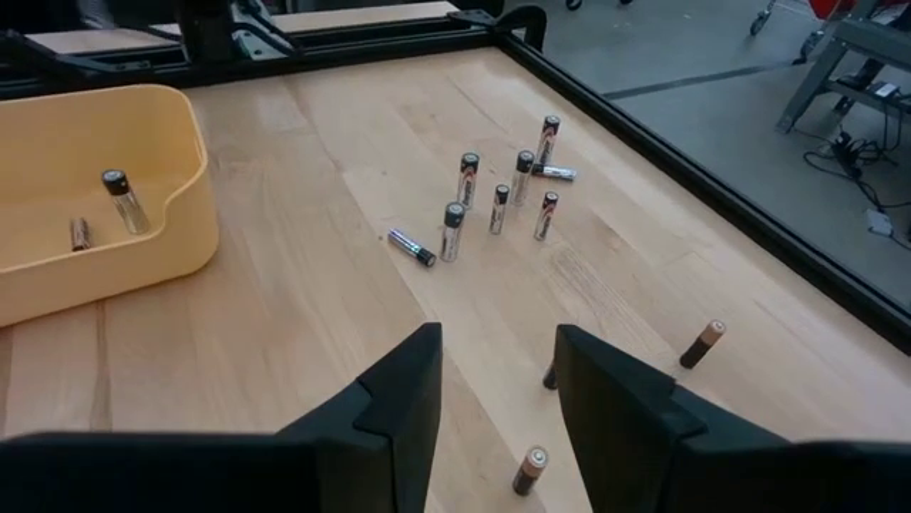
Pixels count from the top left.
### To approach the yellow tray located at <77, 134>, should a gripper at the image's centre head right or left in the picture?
left

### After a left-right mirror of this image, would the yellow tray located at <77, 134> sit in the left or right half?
right

